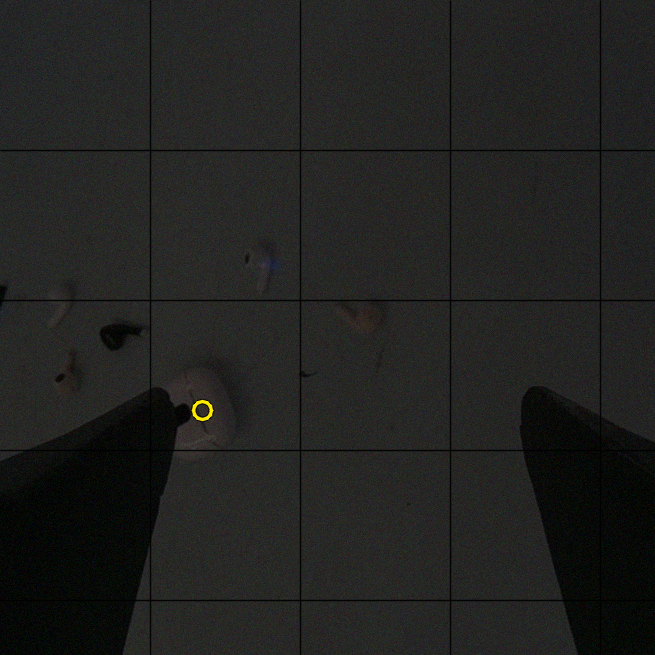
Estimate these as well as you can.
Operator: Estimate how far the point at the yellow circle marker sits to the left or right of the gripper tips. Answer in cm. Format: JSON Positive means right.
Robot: {"right_cm": -8.6}
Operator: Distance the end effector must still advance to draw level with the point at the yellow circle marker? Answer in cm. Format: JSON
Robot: {"answer_cm": 10.5}
